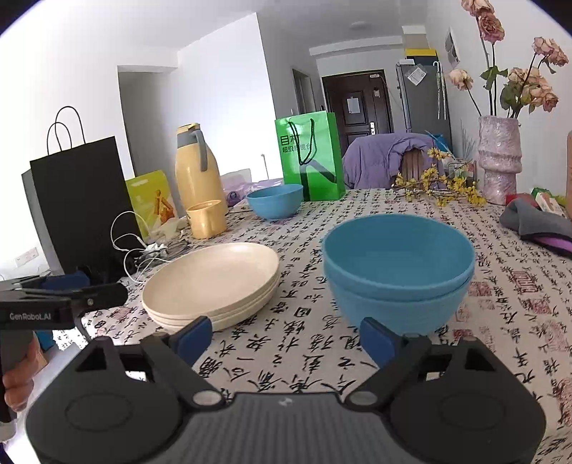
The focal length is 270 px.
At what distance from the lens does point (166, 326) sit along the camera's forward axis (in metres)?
0.271

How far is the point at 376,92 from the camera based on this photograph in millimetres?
3844

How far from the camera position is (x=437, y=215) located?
0.514 metres

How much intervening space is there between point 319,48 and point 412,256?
15.833 feet

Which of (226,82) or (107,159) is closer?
(107,159)

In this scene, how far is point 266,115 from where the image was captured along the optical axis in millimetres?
2679

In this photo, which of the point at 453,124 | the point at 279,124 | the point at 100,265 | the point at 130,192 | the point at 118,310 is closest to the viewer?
the point at 118,310

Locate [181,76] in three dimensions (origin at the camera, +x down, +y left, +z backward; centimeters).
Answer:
(-246.3, 143.0, -278.4)

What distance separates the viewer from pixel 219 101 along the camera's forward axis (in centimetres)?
277.8

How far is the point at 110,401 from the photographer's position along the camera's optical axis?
0.046m

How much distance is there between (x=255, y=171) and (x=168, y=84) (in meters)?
1.932

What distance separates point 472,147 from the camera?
162.8 centimetres

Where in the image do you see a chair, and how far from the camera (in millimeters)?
(411,161), 1132 millimeters

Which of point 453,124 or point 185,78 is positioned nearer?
point 453,124

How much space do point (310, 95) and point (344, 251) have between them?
4.320m

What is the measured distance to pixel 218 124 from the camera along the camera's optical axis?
2.929m

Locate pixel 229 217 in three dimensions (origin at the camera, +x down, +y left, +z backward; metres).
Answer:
(-0.118, 0.168, -0.766)

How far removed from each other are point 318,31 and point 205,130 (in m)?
2.257
